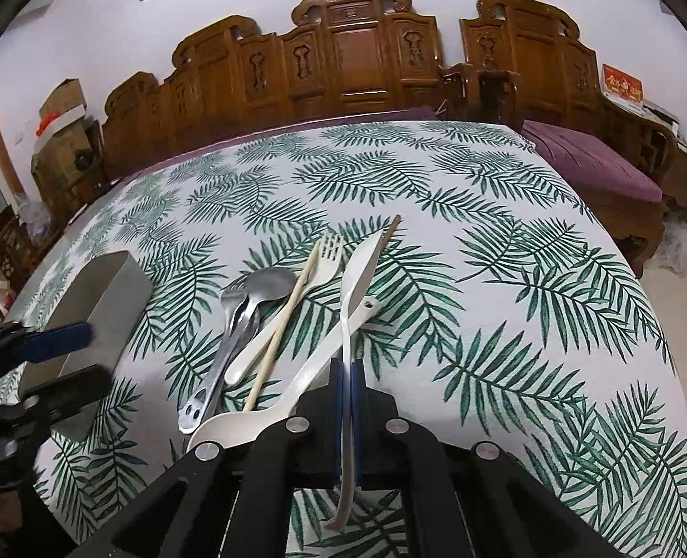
Q1. For this image, is the surface at 413,233 less than 7 inches away from the camera? Reply YES or NO.
A1. NO

Q2. What's the distance to the surface at 258,374 from the camera position?
A2. 7.4 inches

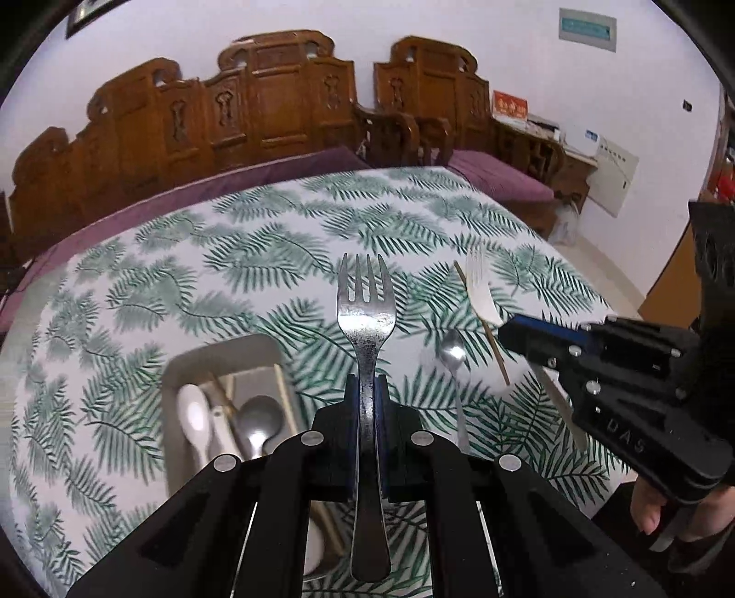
Q3. For this image, is the surface at 606,289 less than 100 inches away from the camera? Reply YES or NO.
A3. YES

Q4. What's the distance to the surface at 397,147 from the camera position?
A4. 32.1 inches

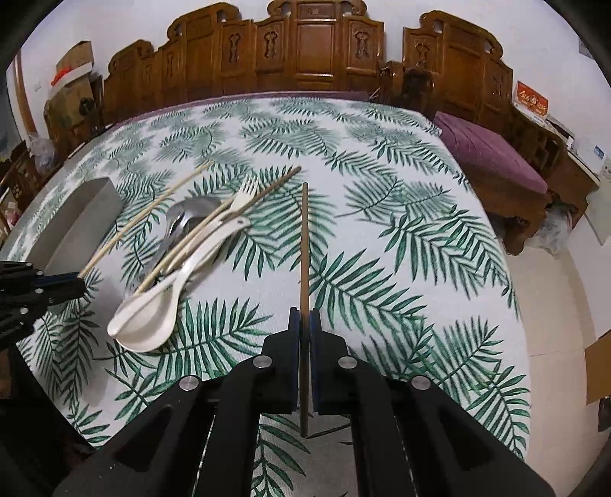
Q5. For this image, is the surface at 367,145 less than 9 inches away from the camera? Reply YES or NO.
A5. NO

Q6. What's the distance to the surface at 133,334 from the camera position?
A6. 5.8 inches

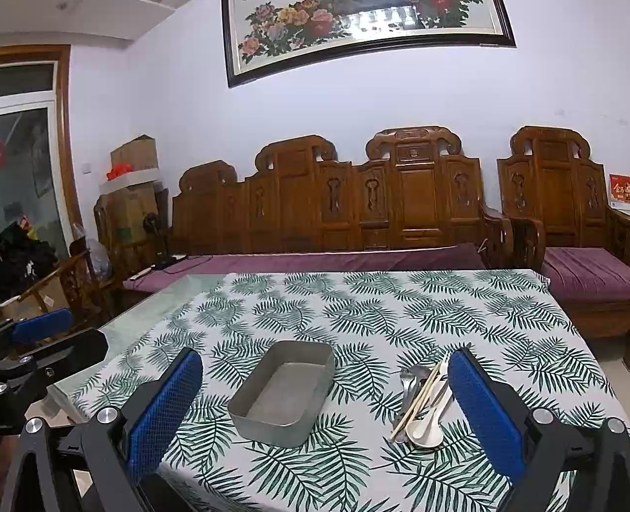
Q7. For this image, is the surface at 196,93 less than 41 inches away from the camera? Reply YES or NO.
A7. NO

Q8. What's the distance to the surface at 438,316 from the camera position?
A8. 26.2 inches

